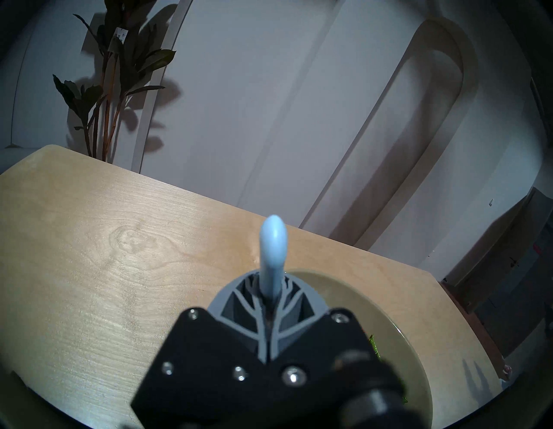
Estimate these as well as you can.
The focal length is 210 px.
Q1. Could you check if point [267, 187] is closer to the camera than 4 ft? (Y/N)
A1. N

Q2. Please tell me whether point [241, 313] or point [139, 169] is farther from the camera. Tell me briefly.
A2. Point [139, 169], I'd say.

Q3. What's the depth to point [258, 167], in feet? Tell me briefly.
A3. 4.9 ft, roughly.

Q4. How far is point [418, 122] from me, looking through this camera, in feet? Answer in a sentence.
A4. Point [418, 122] sits about 5.1 ft away.

